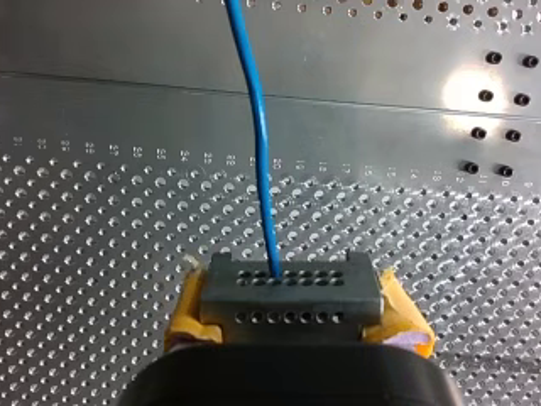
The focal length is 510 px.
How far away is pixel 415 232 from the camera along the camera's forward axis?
17.98 inches

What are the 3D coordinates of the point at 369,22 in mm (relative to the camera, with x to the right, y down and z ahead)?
(78, -142, 407)

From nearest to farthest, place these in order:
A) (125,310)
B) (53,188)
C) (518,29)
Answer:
(518,29), (53,188), (125,310)

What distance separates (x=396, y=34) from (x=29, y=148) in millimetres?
318

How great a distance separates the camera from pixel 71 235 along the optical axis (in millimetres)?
461

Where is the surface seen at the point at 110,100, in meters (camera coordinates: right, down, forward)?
(-0.132, -0.084, 0.427)

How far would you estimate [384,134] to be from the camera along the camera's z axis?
1.416ft

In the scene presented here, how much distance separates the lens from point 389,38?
41.0 centimetres

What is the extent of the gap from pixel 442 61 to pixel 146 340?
1.199 feet

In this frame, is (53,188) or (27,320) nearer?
(53,188)

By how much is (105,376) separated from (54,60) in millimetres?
297

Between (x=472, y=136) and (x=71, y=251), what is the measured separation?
36.6cm

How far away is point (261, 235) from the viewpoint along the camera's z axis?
46.0cm

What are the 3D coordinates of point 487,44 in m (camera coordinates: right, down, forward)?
(0.174, -0.127, 0.410)

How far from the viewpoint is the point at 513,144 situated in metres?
0.432

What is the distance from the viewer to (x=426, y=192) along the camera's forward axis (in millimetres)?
445

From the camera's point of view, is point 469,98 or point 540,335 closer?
point 469,98

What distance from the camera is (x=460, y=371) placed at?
496 millimetres

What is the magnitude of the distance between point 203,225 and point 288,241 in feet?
0.254

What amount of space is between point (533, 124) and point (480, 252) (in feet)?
0.393

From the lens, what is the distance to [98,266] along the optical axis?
46.9 cm

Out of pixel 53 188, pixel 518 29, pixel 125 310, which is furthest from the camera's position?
pixel 125 310
